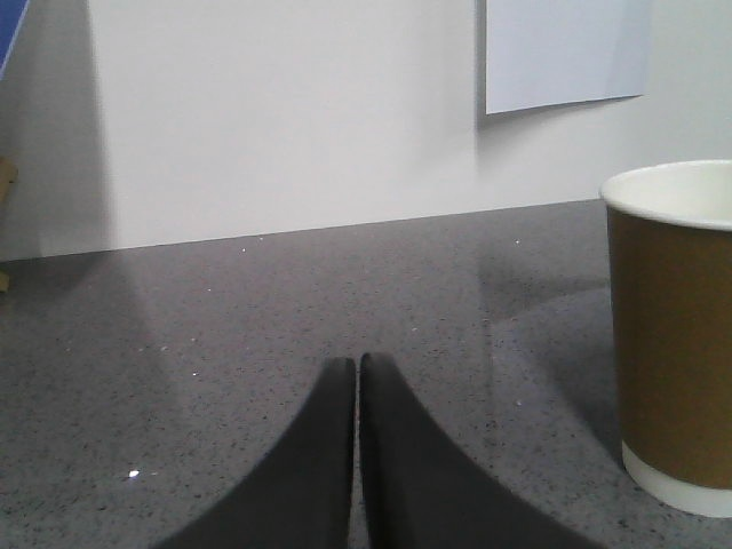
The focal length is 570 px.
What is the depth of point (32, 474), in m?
0.274
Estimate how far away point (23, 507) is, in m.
0.253
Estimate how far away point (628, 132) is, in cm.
63.1
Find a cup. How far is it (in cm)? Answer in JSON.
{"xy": [657, 217], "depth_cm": 19.8}
